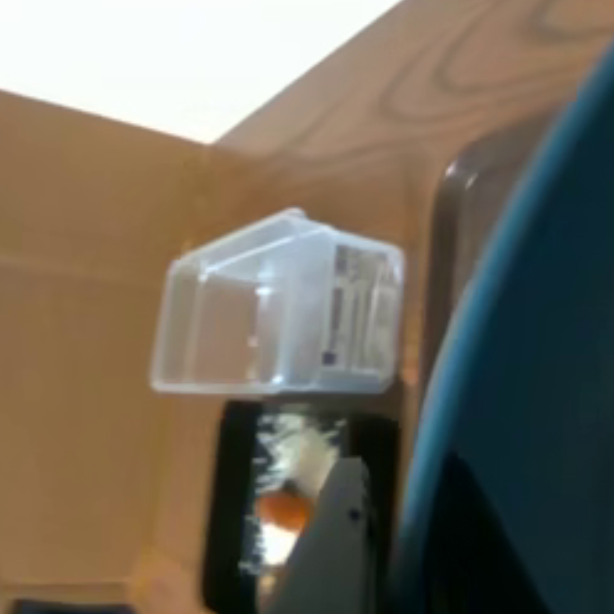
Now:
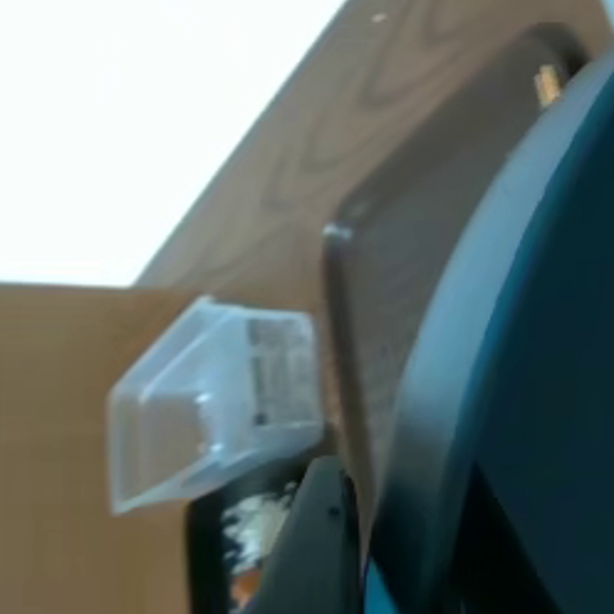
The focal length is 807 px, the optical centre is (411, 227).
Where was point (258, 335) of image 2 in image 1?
[346, 264]
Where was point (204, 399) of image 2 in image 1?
[265, 294]
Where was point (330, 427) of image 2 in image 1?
[400, 380]
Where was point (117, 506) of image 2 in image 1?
[155, 384]
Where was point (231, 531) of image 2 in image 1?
[265, 438]
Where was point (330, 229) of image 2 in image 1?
[452, 168]
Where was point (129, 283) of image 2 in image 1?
[210, 141]
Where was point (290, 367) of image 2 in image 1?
[373, 305]
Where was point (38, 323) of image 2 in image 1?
[111, 160]
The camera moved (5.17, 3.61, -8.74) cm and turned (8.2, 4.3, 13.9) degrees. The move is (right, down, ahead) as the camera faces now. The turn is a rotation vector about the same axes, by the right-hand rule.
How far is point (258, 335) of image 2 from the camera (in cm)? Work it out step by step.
In image 1: (346, 264)
Lens distortion: small
Without the rotation = (346, 264) rotated by (-8.2, -4.3, -13.9) degrees = (309, 404)
Parallax in y = 404 - 335 = 69 px
Pixels from centre = 404 - 227 = 177 px
Depth = (focal length * move down - pixels from centre * move ahead) / parallax = (807 * 3.61 - 177 * (-8.74)) / 69 = (2913.27 - (-1546.98)) / 69 = 4460.25 / 69 = 64.6 cm
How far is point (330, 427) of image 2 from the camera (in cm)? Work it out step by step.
In image 1: (400, 380)
Lens distortion: small
Without the rotation = (400, 380) rotated by (-8.2, -4.3, -13.9) degrees = (391, 509)
Parallax in y = 509 - 427 = 82 px
Pixels from centre = 509 - 227 = 282 px
Depth = (focal length * move down - pixels from centre * move ahead) / parallax = (807 * 3.61 - 282 * (-8.74)) / 82 = (2913.27 - (-2464.68)) / 82 = 5377.95 / 82 = 65.6 cm
